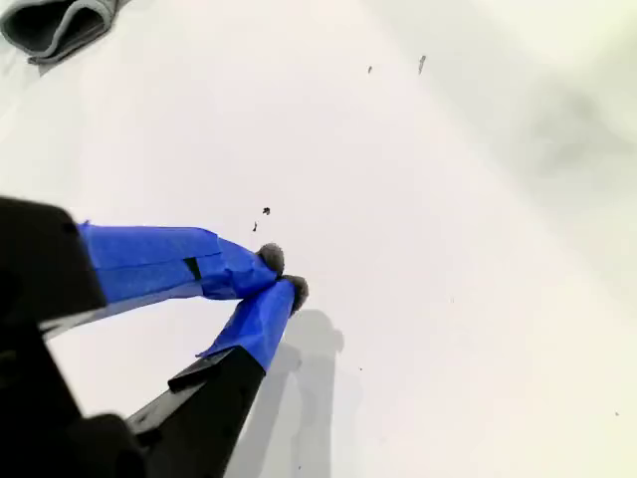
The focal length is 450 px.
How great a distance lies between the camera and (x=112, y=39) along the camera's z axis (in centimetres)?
27.1

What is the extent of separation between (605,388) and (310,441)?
9.0cm

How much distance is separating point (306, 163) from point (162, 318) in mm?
89

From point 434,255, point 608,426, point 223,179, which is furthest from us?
point 223,179

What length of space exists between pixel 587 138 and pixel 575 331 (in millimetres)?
63

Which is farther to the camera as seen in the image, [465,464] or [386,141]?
[386,141]

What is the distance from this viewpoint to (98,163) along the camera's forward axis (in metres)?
0.242

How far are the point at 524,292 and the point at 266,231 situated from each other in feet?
0.324

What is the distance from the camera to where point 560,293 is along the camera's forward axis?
0.136 meters

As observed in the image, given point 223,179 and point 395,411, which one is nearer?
point 395,411

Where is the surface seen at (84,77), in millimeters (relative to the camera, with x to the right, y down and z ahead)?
(-143, -97, 271)

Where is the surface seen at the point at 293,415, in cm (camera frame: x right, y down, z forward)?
(-1.0, 6.1, 15.4)

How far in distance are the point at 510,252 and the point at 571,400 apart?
0.151 feet

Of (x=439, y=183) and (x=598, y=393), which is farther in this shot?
(x=439, y=183)

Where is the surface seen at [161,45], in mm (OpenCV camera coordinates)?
(-90, -108, 253)

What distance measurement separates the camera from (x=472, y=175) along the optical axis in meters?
0.159

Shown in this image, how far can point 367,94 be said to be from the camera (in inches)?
7.43

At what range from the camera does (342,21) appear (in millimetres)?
207

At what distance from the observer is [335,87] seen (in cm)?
19.7

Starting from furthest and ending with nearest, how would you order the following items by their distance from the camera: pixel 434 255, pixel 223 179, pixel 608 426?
pixel 223 179
pixel 434 255
pixel 608 426

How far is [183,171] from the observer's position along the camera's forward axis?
215 mm

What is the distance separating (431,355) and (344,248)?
0.049 m

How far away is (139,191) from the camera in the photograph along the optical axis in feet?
0.729
